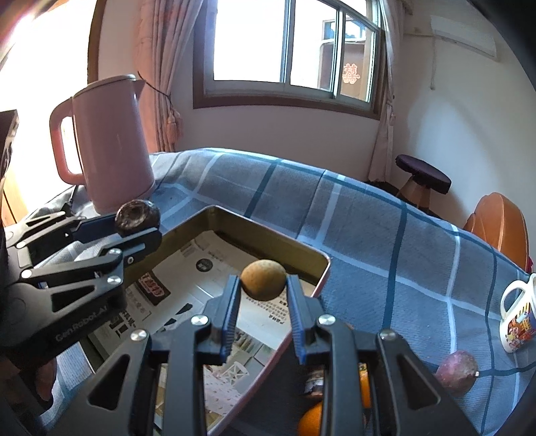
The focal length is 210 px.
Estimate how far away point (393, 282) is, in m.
0.202
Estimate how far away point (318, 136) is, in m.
1.426
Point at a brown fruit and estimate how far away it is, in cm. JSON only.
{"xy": [263, 279], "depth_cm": 11.2}
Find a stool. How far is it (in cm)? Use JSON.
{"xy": [427, 177], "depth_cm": 131.3}
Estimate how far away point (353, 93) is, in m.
1.518
